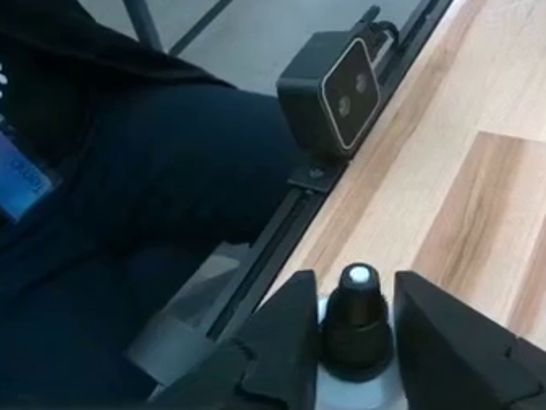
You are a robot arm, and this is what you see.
Q1. What's the extra depth of the spot at <422, 187> beyond the spot at <284, 378>, in centimetres?
A1. About 18.3cm

Q2. closer to camera: the person located at <28, 183> or the spot at <383, 384>?
A2. The spot at <383, 384>

Q3. How far away does the spot at <537, 362> sit from the point where this was shot, in centimetres?
A3. About 6.5cm

Q4. Give an estimate of the distance between the spot at <284, 378> and the person located at <28, 183>. Measure in centimetres.
A4. About 61.8cm

